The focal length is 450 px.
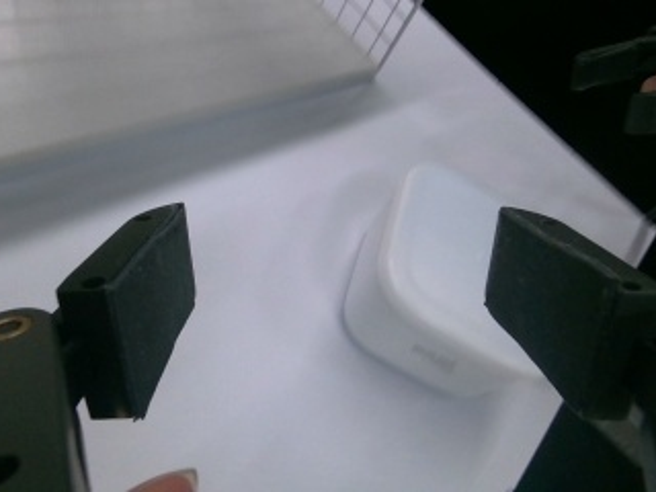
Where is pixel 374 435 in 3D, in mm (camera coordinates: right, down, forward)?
(25, 104, 244)

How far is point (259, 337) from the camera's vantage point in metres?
0.247

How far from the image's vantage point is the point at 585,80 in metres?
0.311

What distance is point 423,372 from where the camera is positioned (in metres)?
0.255

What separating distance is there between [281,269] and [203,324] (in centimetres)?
6.2

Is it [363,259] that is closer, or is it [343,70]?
[363,259]

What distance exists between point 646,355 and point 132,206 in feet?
0.820

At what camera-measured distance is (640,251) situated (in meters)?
0.484

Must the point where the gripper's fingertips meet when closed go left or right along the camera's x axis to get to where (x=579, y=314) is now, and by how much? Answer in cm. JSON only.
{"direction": "right", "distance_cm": 4.5}

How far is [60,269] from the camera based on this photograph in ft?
0.720

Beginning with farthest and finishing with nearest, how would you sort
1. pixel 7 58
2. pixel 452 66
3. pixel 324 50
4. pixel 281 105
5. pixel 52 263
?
pixel 452 66, pixel 324 50, pixel 281 105, pixel 7 58, pixel 52 263

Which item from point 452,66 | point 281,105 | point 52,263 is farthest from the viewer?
point 452,66

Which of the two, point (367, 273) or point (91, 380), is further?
point (367, 273)

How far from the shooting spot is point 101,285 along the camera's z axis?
0.071 m

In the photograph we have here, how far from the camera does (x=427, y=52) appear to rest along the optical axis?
529 millimetres

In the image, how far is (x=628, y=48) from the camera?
11.74 inches

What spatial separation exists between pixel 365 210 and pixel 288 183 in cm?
6.3

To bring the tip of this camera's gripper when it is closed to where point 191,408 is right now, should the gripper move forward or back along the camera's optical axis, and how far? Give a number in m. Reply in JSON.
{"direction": "forward", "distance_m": 0.104}

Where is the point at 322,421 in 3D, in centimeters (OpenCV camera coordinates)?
(-0.3, 9.3, 23.6)

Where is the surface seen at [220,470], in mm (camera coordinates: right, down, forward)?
(-50, 104, 203)

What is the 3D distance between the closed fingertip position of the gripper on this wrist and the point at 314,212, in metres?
0.208

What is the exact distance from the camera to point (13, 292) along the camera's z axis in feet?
0.672

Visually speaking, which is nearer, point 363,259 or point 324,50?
point 363,259

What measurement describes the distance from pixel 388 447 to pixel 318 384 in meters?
0.051

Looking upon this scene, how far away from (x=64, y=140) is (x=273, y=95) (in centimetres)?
16.1

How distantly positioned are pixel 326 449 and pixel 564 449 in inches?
6.55

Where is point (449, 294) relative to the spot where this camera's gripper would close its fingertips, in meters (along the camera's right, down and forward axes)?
(0.062, 0.030, 0.126)
